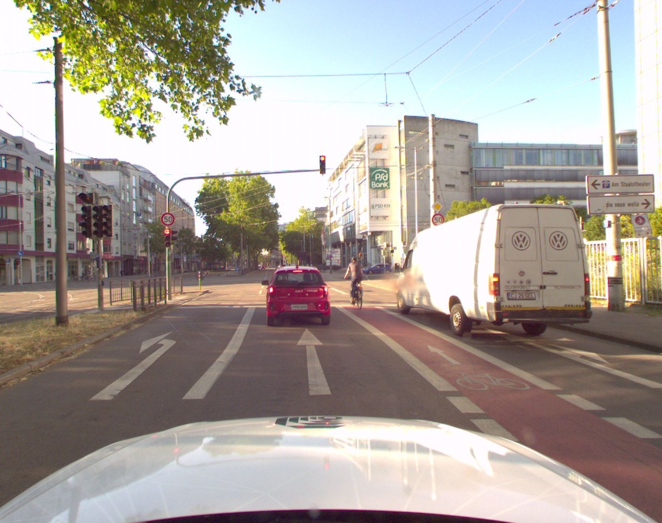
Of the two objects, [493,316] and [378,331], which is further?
[378,331]

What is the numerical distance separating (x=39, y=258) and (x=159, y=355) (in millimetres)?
54836

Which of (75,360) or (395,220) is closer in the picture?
(75,360)

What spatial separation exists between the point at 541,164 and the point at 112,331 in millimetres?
78649

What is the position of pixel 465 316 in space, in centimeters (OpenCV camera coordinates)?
(276, 113, 878)

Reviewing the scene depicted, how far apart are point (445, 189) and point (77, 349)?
224 feet

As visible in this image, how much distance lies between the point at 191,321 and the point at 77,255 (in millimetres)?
57350

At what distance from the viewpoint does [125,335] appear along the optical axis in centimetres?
872

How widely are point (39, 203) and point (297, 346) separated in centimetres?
5712

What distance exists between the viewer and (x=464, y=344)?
788 cm

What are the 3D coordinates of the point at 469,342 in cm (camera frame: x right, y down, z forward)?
(260, 153, 803)

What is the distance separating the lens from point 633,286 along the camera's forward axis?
12874 mm

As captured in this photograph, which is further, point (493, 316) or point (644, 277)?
point (644, 277)

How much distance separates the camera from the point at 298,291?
9.99 m

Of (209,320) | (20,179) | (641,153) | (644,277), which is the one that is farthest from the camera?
(20,179)

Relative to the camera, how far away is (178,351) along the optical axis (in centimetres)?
696

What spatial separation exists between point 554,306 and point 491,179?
69578 mm

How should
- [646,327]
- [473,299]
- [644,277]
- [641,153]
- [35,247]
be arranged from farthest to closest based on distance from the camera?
[35,247] > [641,153] > [644,277] > [646,327] > [473,299]

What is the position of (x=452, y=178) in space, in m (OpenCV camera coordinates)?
(20.00, -13.86, 70.56)

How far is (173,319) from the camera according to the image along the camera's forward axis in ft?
36.8

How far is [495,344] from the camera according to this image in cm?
796

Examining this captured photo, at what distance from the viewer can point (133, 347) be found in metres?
7.29

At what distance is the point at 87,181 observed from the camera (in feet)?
215
